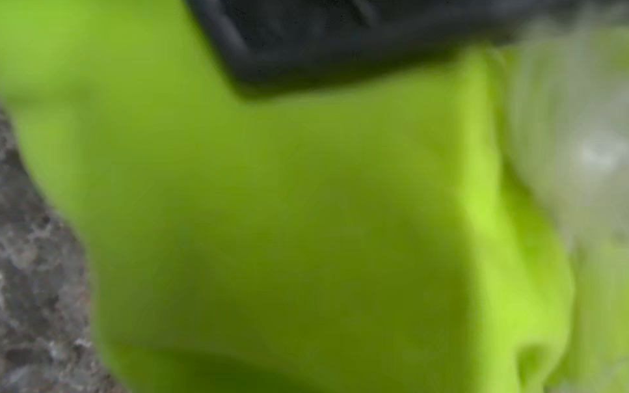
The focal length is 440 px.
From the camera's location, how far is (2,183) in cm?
11.1

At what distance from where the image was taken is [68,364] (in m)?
0.115

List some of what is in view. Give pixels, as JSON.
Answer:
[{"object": "green cloth", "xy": [285, 229]}]

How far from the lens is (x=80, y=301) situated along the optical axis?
0.117 metres

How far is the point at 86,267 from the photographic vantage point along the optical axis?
0.118m

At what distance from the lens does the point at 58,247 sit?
115 millimetres

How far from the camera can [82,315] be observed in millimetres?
117

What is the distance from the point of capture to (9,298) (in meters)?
0.111
